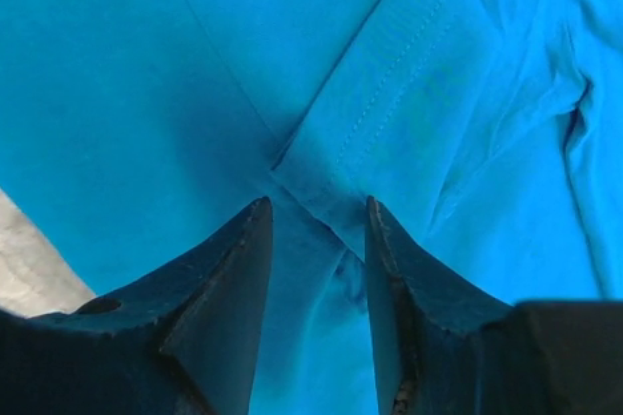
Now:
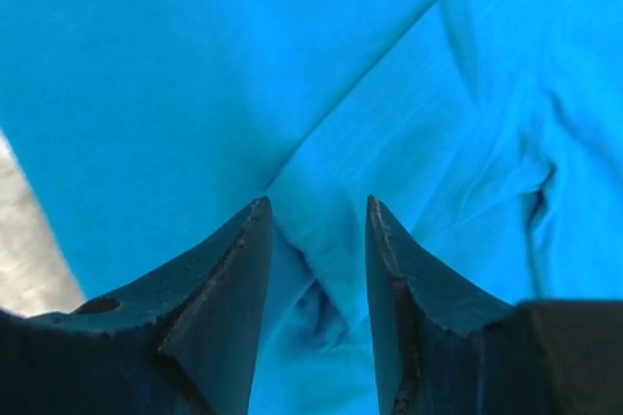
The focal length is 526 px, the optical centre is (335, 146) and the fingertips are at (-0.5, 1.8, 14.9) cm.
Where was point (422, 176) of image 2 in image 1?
[448, 118]
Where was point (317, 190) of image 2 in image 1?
[335, 156]
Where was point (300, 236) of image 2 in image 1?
[323, 210]
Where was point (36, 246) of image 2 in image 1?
[44, 265]
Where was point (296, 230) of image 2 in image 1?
[317, 205]
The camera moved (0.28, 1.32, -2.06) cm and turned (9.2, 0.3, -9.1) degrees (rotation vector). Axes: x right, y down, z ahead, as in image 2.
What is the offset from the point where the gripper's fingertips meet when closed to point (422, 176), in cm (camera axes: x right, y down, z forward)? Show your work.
Same point in image 1: (448, 118)
Lens distortion: small
Without the rotation = (448, 118) rotated by (-9.2, -0.3, 9.1) degrees = (442, 221)
Disparity in y = 221 - 176 = 45 px
Pixels from centre = 221 - 146 = 75 px
Depth = (focal length * move down - pixels from centre * move ahead) / disparity = (526 * 1.32 - 75 * (-2.06)) / 45 = (694.32 - (-154.5)) / 45 = 848.82 / 45 = 18.9 cm
Right of the camera = (x - centre x) * depth / focal length = (422 - 335) * 18.9 / 526 = 3.1 cm
Down from the camera = (y - centre y) * depth / focal length = (176 - 146) * 18.9 / 526 = 1.1 cm
Offset = (right, down, depth) - fingertips = (3.1, 1.1, 18.9) - (-0.5, 1.8, 14.9) = (3.6, -0.7, 4.0) cm
Between the fingers? no
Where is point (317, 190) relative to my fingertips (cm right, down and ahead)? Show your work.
Same point in image 1: (335, 156)
Lens distortion: small
Without the rotation = (335, 156) rotated by (-9.2, -0.3, 9.1) degrees = (324, 241)
Disparity in y = 241 - 190 = 51 px
Pixels from centre = 241 - 146 = 95 px
Depth = (focal length * move down - pixels from centre * move ahead) / disparity = (526 * 1.32 - 95 * (-2.06)) / 51 = (694.32 - (-195.7)) / 51 = 890.02 / 51 = 17.5 cm
Right of the camera = (x - centre x) * depth / focal length = (317 - 335) * 17.5 / 526 = -0.6 cm
Down from the camera = (y - centre y) * depth / focal length = (190 - 146) * 17.5 / 526 = 1.5 cm
Offset = (right, down, depth) - fingertips = (-0.6, 1.5, 17.5) - (-0.5, 1.8, 14.9) = (-0.1, -0.3, 2.6) cm
Between the fingers? no
